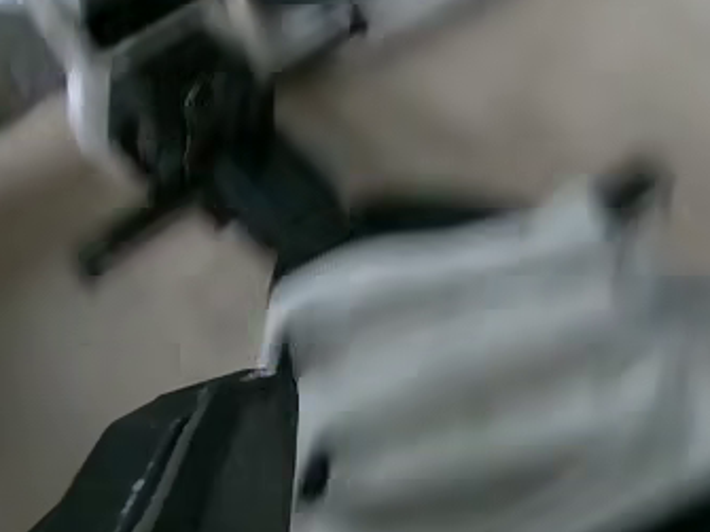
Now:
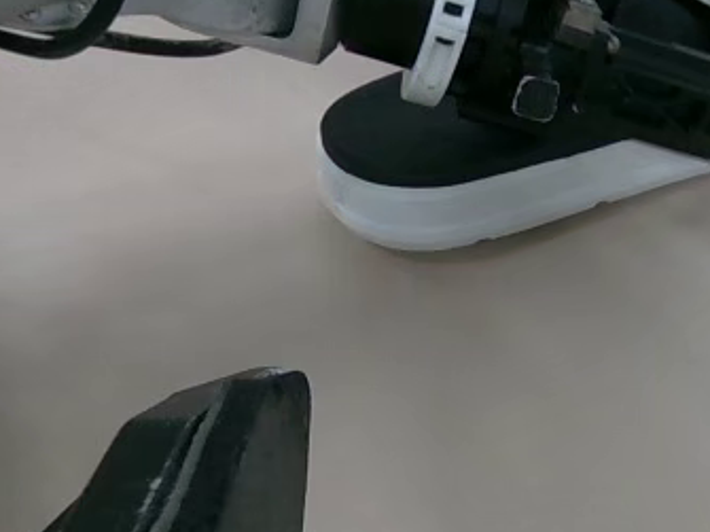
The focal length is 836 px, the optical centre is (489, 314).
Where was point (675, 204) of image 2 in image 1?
out of view
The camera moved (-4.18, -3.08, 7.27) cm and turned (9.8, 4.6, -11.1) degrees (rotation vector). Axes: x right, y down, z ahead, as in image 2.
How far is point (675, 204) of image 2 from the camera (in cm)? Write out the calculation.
In image 1: out of view, so can't triangulate
Depth by eye ≈ 27.1 cm
